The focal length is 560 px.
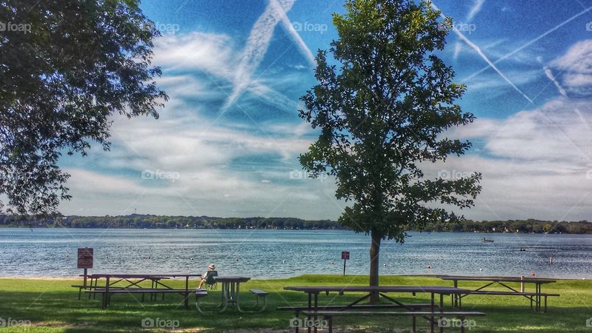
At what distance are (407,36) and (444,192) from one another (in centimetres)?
510

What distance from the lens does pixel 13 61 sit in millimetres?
11187

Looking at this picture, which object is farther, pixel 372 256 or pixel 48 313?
pixel 372 256

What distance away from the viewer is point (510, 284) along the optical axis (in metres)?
31.2

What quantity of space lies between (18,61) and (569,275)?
56.5 m

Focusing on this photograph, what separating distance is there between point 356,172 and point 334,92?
2.72 metres

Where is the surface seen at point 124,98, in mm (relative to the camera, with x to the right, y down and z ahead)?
(-5237, -2077, 17097)

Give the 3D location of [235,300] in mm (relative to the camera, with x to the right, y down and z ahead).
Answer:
(-1897, 4199, 17609)

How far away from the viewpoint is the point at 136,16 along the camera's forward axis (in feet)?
64.2

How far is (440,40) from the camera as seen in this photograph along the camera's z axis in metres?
18.1

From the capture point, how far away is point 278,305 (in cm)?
1730

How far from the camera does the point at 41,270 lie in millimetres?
60431

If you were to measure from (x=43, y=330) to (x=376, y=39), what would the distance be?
1252 centimetres

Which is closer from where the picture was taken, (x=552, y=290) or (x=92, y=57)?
(x=92, y=57)

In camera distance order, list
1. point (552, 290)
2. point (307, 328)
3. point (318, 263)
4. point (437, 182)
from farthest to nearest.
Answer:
point (318, 263)
point (552, 290)
point (437, 182)
point (307, 328)

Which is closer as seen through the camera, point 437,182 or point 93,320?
point 93,320

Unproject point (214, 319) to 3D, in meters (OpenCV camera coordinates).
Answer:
(-1.97, 3.69, 13.61)

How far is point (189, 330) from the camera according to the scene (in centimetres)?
1186

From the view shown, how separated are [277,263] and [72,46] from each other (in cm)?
6155

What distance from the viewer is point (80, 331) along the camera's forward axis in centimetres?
1142

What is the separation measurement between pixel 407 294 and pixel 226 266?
4668 centimetres

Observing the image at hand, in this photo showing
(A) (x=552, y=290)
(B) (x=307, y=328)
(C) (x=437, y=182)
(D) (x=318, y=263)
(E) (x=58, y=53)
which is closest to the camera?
(B) (x=307, y=328)

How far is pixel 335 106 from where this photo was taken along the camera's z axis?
18.2 meters
